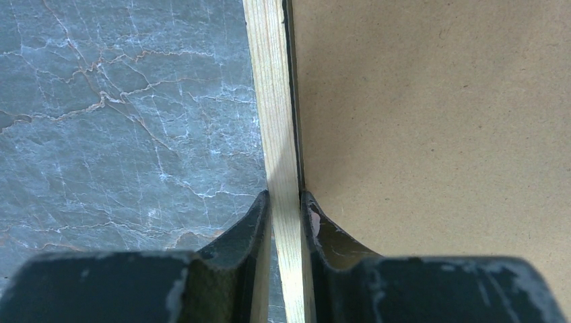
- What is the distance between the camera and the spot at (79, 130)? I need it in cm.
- about 16.9 cm
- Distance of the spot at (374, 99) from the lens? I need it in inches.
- about 5.3 in
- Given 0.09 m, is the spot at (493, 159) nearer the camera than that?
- no
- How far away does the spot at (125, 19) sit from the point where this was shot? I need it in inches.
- about 5.4 in
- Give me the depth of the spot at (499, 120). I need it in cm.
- about 13.1 cm
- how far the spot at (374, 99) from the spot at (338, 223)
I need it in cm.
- about 7.4 cm
